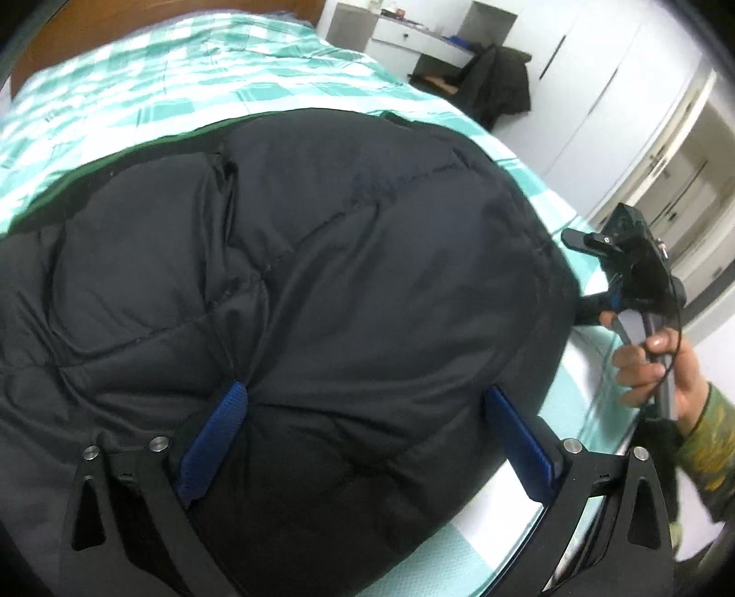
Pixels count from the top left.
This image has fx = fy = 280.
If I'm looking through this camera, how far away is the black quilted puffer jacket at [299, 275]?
About 4.3 in.
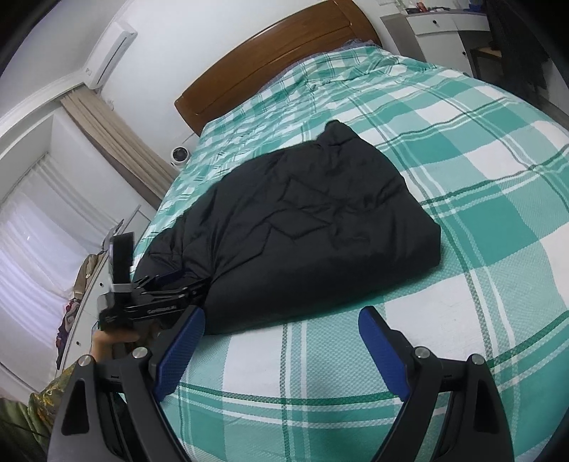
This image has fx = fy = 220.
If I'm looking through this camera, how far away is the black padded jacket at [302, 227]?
About 8.1 in.
